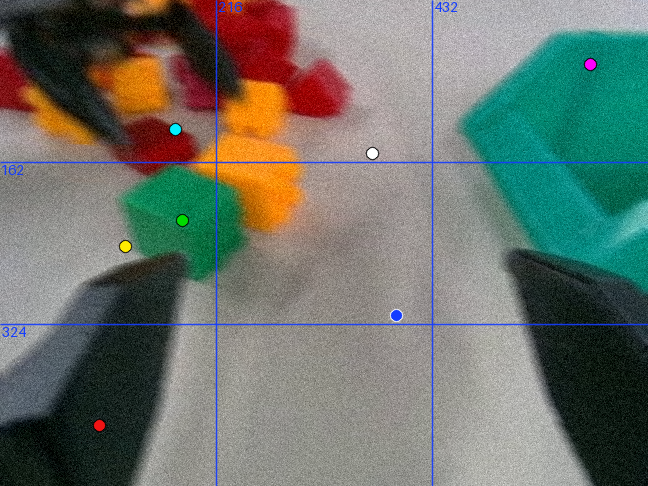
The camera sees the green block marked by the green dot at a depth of 0.184m.
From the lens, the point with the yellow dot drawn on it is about 0.215m away.
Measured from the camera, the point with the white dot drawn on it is 0.278m away.
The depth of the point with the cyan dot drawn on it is 0.261m.
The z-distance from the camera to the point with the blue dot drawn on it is 0.189m.
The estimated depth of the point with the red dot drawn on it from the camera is 0.063m.
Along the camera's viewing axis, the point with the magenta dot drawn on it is 0.231m out.
